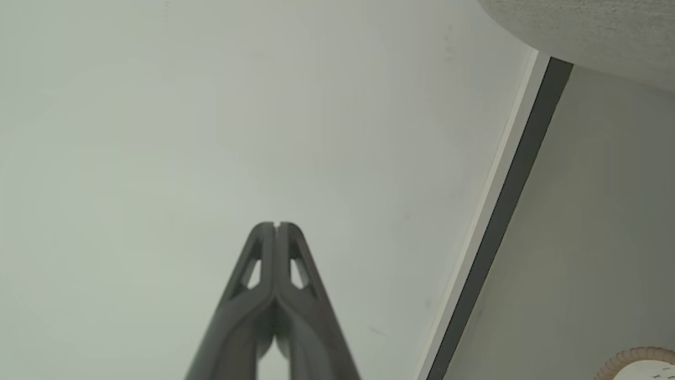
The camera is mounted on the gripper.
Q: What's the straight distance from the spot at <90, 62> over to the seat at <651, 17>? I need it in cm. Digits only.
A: 60.9
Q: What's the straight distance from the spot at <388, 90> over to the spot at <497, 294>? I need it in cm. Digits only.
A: 46.3
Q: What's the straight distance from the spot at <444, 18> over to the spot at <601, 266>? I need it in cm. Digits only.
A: 41.5
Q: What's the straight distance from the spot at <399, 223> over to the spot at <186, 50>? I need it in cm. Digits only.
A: 44.9
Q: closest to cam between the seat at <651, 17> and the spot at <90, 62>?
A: seat at <651, 17>
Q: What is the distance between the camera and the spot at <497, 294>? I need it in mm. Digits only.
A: 828
